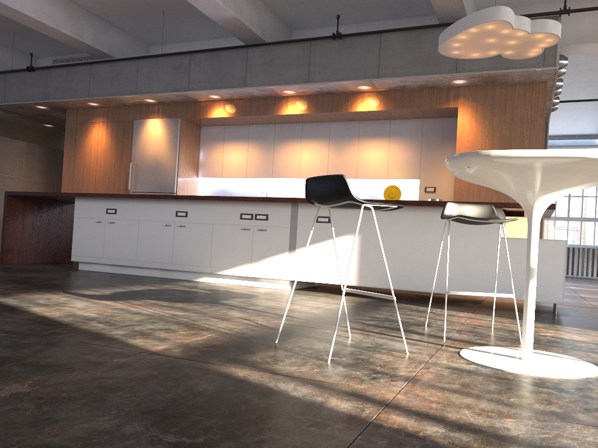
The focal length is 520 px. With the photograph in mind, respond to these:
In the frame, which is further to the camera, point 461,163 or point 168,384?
point 461,163

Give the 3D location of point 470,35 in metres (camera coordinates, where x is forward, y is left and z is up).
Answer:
(5.12, -1.48, 1.98)

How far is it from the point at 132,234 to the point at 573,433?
5.59m

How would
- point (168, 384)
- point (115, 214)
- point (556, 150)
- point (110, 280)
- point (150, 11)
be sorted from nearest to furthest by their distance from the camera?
1. point (168, 384)
2. point (556, 150)
3. point (110, 280)
4. point (115, 214)
5. point (150, 11)

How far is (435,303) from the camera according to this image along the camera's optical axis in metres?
4.98

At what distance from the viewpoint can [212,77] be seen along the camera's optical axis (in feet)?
25.5

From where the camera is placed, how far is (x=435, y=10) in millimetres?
6377

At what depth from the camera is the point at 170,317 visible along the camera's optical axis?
126 inches

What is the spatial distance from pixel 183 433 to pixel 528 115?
6360 millimetres

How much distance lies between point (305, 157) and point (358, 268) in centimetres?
360

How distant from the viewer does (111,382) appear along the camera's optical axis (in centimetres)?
174

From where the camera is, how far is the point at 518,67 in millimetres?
6172

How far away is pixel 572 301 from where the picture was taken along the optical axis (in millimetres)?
6096

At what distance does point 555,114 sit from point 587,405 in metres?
12.2

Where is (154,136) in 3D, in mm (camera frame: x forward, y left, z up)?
(8661, 2791, 1661)

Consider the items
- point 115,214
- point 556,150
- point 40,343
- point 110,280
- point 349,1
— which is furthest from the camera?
point 349,1

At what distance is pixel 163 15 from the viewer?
8.17 metres

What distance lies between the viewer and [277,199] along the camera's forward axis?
5355 mm

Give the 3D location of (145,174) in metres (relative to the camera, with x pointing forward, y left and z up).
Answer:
(8.70, 2.96, 1.03)

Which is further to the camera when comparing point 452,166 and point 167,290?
point 167,290

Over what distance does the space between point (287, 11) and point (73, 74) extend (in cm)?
389

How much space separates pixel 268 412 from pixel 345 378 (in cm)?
50
